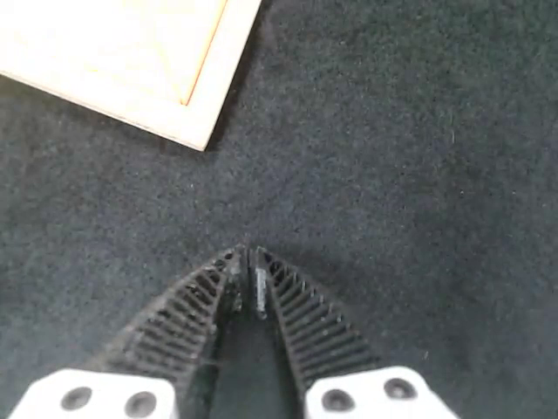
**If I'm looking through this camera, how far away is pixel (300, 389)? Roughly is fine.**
Roughly 0.08 metres from the viewpoint.

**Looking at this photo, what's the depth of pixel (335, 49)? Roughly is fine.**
It's roughly 0.14 metres from the lens.

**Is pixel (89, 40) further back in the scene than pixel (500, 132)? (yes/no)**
no

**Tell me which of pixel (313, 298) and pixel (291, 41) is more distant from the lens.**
Pixel (291, 41) is the farther one.

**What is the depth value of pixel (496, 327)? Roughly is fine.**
Roughly 0.15 metres.

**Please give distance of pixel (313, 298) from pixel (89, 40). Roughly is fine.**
About 0.10 metres, straight-line.

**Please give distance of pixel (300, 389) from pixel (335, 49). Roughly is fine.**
Around 0.11 metres.

